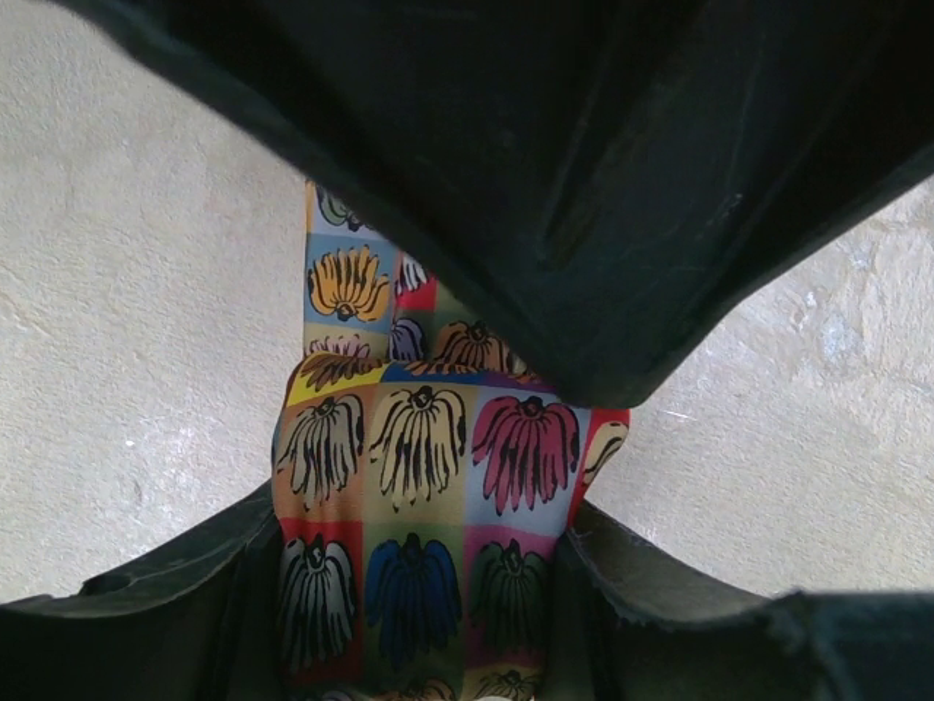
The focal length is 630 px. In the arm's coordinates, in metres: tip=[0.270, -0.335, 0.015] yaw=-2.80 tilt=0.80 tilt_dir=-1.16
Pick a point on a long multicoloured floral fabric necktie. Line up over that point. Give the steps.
Long multicoloured floral fabric necktie: pixel (435, 459)
Spot straight below the gripper: (427, 456)
Offset right in the picture ≈ 0.007 m
Offset up in the picture ≈ 0.009 m
Picture right, in the arm's axes = (cos(yaw), sin(yaw)) = (cos(-2.80), sin(-2.80)) = (-0.942, -0.335)
Picture up, in the arm's axes = (-sin(yaw), cos(yaw)) = (0.335, -0.942)
Move = offset right × picture right + offset up × picture up = 0.007 × (-0.942, -0.335) + 0.009 × (0.335, -0.942) = (-0.004, -0.011) m
Target = tip + move = (0.270, -0.335) + (-0.004, -0.011) = (0.266, -0.346) m
Distance to move = √((-0.004)² + (-0.011)²) = 0.012 m
Lined up to begin with (within 0.02 m)? 0.012 < 0.02, so yes
